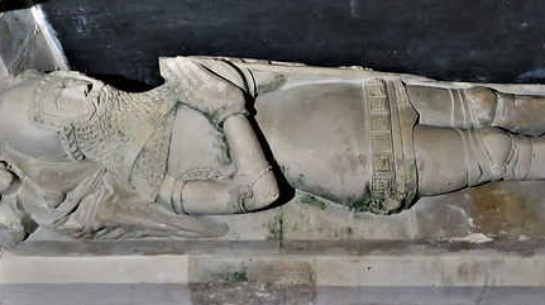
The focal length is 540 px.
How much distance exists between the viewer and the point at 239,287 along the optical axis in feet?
9.20

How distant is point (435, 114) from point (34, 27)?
7.32 ft

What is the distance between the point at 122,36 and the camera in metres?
3.12

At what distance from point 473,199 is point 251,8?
1.56m

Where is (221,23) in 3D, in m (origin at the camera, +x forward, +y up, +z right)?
(2.99, 0.71, -0.27)

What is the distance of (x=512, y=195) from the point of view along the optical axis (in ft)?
9.02

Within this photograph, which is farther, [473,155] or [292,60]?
[292,60]

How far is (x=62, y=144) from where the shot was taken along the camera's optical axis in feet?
8.59

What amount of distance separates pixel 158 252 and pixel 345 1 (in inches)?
64.8

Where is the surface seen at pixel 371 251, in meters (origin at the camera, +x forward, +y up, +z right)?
(2.76, -0.51, 0.51)

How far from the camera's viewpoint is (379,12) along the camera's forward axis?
2.87m

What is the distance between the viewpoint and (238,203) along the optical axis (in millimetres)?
2448

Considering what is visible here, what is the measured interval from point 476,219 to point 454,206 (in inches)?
4.9

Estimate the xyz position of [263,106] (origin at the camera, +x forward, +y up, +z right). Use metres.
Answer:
(2.71, 0.23, -0.04)

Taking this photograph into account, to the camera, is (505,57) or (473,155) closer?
(473,155)

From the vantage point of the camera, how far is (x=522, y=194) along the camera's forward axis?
2.75 metres

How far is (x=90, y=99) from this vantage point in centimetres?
260

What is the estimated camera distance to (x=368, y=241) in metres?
2.70

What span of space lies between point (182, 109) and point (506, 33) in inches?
72.1

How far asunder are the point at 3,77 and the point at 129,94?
0.67 meters
